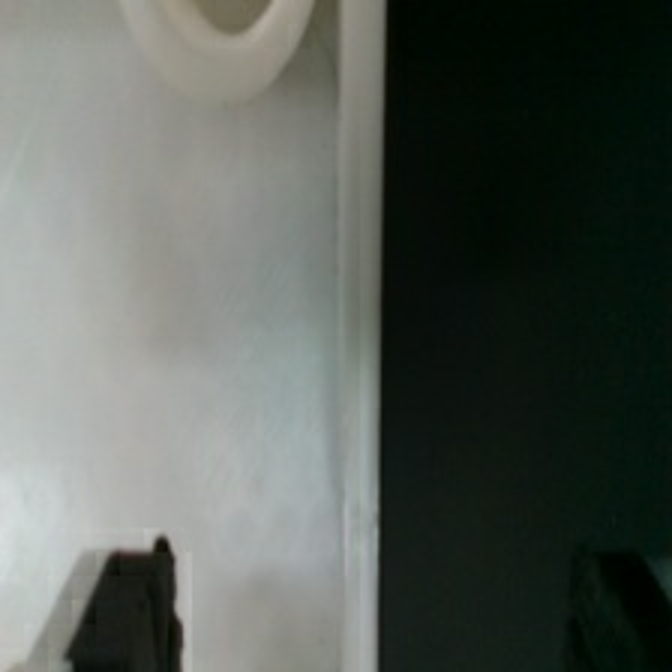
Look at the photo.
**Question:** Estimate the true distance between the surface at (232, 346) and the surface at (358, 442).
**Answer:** Roughly 3.3 cm.

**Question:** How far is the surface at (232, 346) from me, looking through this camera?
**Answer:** Roughly 11.0 cm.

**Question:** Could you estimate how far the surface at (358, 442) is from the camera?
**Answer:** Roughly 11.7 cm.

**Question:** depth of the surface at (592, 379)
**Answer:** Roughly 11.8 cm.

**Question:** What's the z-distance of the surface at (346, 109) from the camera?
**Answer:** Roughly 10.2 cm.

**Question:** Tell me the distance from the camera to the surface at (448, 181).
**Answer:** Roughly 10.6 cm.

